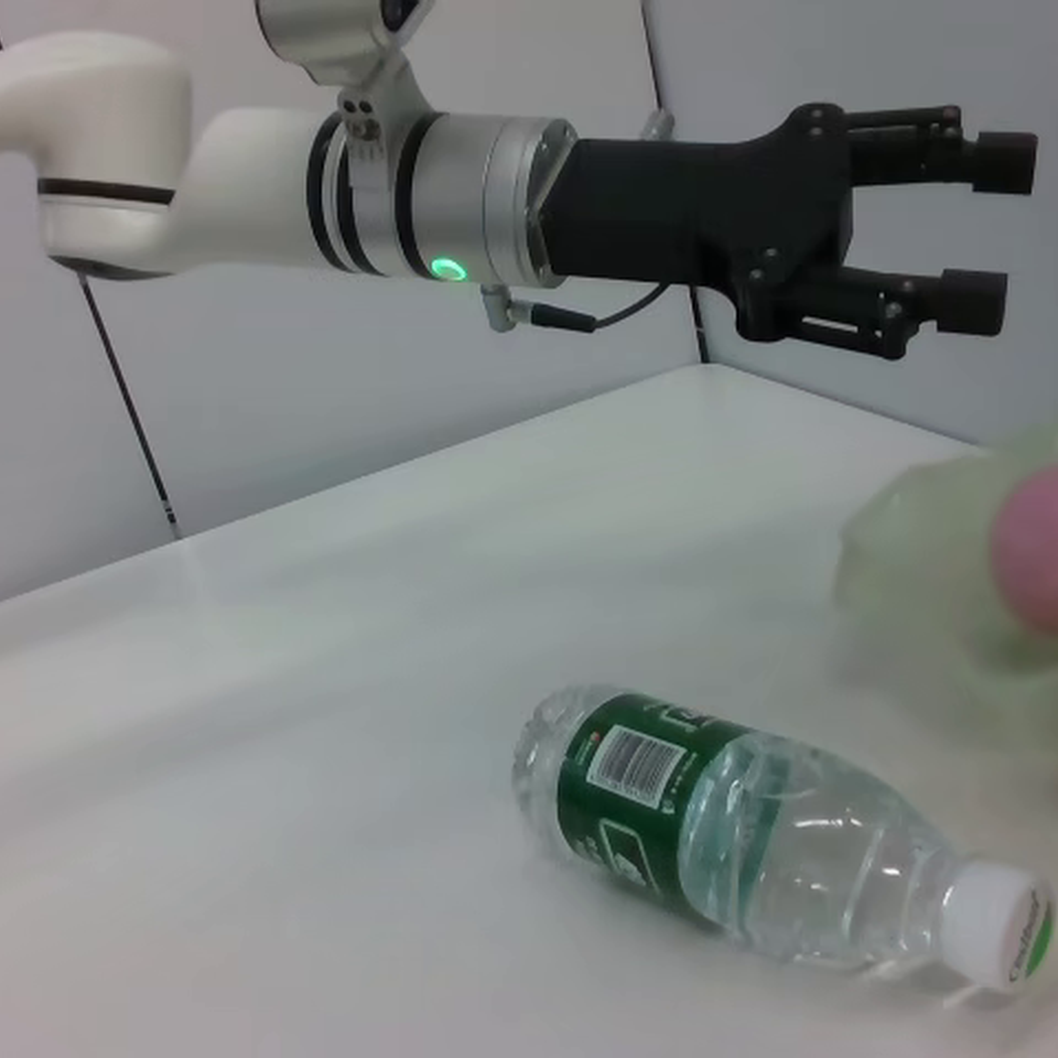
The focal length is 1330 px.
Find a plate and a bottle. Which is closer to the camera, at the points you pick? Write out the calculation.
Plate: pixel (929, 552), depth ≈ 56.5 cm
Bottle: pixel (763, 849), depth ≈ 39.3 cm
Depths: 39.3 < 56.5
Closer to the camera: bottle
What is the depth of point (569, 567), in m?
0.71
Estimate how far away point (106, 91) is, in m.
0.49
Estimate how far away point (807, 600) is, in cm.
62.3
